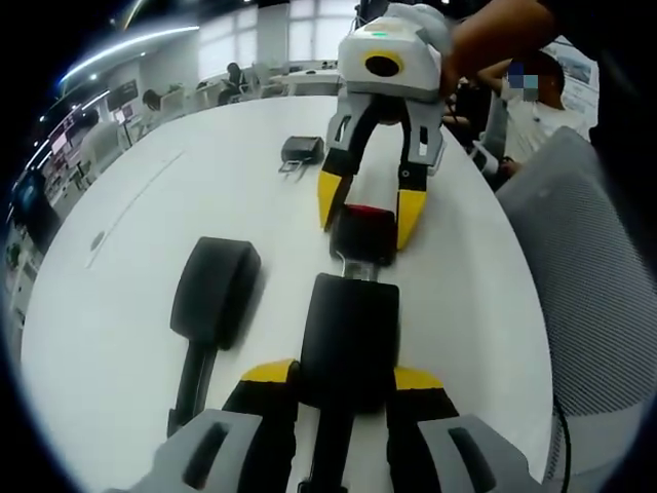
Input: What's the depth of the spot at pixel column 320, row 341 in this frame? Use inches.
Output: around 4.2 inches
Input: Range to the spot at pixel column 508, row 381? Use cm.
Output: around 11.2 centimeters
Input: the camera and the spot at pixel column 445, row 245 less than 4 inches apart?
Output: nope
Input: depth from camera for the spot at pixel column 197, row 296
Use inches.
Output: around 4.6 inches
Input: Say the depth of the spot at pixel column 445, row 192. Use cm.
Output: around 24.1 centimeters
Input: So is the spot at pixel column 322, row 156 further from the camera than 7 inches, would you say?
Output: yep
